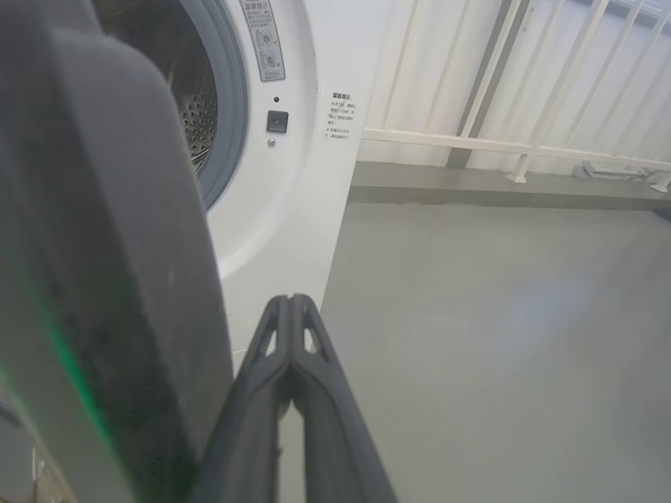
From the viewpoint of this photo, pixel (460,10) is one hundred twenty-three centimetres away.
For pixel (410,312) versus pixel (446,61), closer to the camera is pixel (410,312).
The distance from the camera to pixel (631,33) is one hundred twenty-seven centimetres.
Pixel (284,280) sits forty-eight centimetres from the camera.
